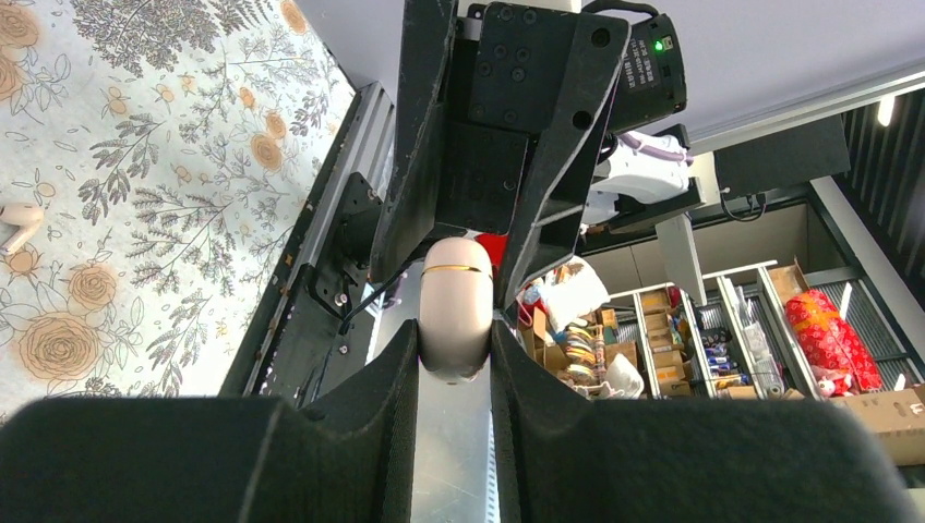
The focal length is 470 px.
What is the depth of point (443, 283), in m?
0.14
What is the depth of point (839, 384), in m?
3.17
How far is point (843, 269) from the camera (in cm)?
395.7
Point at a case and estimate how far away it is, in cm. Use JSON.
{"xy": [456, 305], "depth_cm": 13.3}
